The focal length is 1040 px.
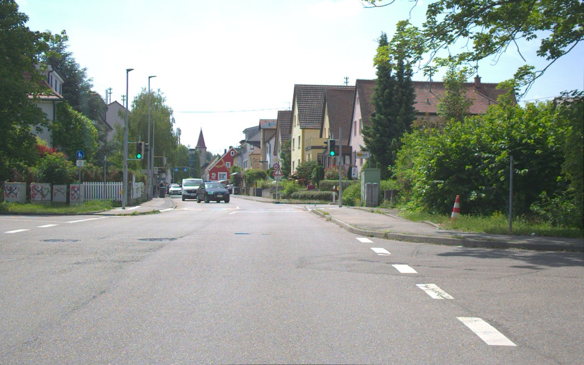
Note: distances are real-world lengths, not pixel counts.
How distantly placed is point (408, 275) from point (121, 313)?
568cm

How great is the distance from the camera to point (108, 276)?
46.7ft

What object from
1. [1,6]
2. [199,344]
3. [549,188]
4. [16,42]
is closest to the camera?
[199,344]

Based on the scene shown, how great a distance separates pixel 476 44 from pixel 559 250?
626 centimetres

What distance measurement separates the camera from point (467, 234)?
881 inches

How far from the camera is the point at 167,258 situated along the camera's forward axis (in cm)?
1711

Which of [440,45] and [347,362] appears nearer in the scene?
[347,362]

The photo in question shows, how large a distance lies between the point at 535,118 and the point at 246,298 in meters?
17.7

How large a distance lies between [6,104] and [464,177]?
24.1 meters

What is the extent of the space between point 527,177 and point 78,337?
20.8 meters

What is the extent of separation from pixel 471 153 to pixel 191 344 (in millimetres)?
21803

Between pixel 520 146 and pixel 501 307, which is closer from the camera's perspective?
pixel 501 307

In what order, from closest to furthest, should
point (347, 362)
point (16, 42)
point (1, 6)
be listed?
point (347, 362)
point (1, 6)
point (16, 42)

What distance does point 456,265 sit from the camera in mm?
16896

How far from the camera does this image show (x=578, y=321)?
35.3 ft

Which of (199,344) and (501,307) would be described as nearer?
(199,344)

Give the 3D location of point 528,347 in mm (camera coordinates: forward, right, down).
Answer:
(9159, 2095, 1475)

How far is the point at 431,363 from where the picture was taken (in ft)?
27.1

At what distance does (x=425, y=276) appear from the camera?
50.4ft

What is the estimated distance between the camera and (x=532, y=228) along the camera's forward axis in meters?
22.6

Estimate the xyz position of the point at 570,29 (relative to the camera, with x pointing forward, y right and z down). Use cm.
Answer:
(2377, 639, -340)

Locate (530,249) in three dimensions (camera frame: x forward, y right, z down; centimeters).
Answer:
(1978, 456, 134)

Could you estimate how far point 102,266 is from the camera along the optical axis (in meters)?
15.6
